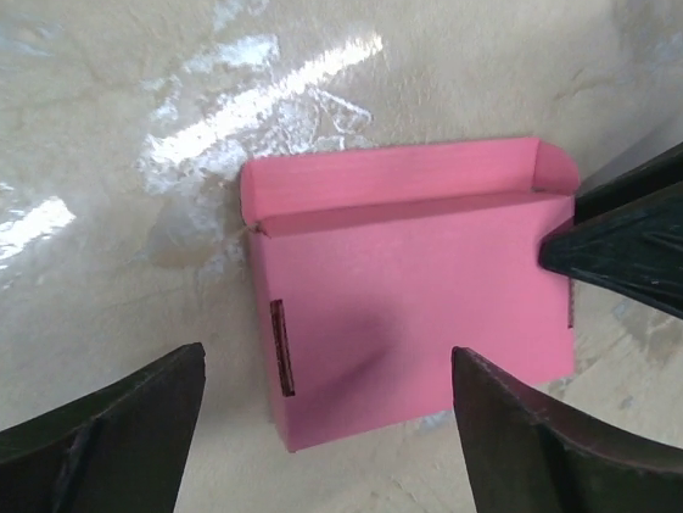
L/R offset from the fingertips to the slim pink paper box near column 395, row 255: right 2.4 cm
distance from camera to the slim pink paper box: 16.9 cm
